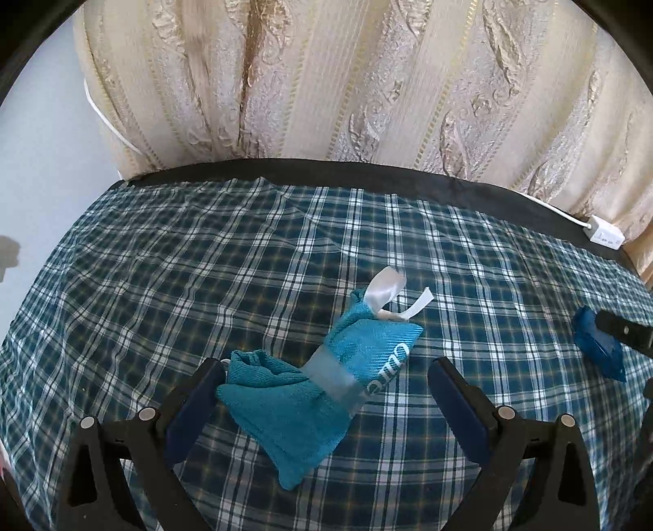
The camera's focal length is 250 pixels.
What's the z-distance of the teal towel at pixel (309, 384) from the camera? Use a full sentence.
=> Relative to the camera, the teal towel at pixel (309, 384) sits at a depth of 9.5 centimetres.
Is the spot at (273, 229) nearer than 8.8 centimetres to the camera or not? Return a boolean.
=> False
How far does the camera sit from the spot at (273, 296)? Use a full sentence.
=> Seen from the camera, the spot at (273, 296) lies at a depth of 17.1 centimetres.
From this vantage point, how far off is the spot at (453, 171)? Use a full sentence.
=> In camera coordinates, the spot at (453, 171) has a depth of 29.9 centimetres.
distance from camera to the spot at (417, 439)? Use a full sentence.
=> The distance from the camera to the spot at (417, 439) is 11.3 centimetres.
